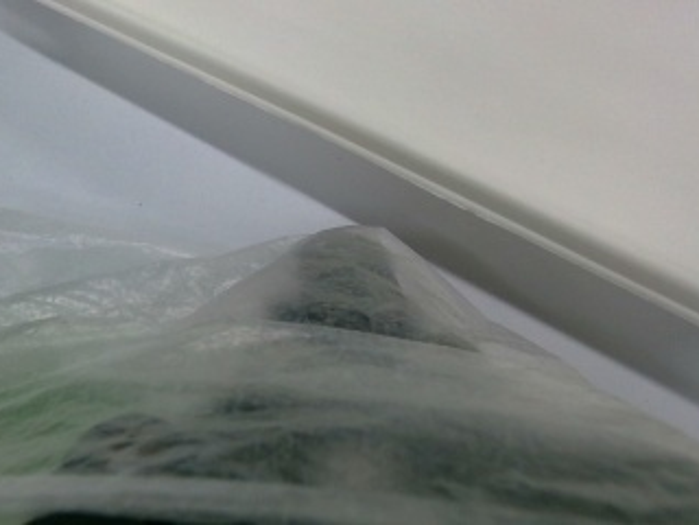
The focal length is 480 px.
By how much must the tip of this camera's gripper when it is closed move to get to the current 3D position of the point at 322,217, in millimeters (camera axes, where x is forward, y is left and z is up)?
(5, 6, 17)

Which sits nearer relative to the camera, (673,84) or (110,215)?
(110,215)

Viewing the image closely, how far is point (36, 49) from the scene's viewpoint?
0.142 m

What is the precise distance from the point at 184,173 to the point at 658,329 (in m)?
0.119

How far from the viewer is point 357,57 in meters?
0.139

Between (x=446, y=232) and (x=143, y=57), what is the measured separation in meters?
0.097

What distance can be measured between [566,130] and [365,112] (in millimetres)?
52

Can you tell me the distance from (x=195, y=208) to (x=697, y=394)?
12.0 cm

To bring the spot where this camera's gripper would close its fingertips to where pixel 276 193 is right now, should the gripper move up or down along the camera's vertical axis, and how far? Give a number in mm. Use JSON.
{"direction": "up", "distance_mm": 24}

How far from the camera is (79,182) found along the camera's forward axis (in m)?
0.124

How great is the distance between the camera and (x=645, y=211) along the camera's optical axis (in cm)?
11.9

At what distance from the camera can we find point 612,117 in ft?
0.425

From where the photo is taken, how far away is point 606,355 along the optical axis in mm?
107

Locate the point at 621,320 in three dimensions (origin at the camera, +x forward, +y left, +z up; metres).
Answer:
(0.110, -0.059, -0.013)

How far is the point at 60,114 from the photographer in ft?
0.437

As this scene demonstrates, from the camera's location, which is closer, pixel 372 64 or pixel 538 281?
pixel 538 281

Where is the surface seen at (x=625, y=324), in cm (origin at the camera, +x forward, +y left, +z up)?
(10.9, -6.0, -1.4)

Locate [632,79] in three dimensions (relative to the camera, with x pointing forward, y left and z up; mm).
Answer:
(134, -75, 49)

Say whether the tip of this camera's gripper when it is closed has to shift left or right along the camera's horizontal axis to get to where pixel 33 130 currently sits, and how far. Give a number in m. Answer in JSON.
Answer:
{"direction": "left", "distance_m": 0.092}

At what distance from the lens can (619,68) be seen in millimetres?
135

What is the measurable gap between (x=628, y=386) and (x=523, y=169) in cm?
5.5

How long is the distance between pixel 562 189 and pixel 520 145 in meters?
0.016

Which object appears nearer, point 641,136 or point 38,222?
point 38,222

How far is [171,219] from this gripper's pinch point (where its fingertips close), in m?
0.046

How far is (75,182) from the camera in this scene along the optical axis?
124 millimetres
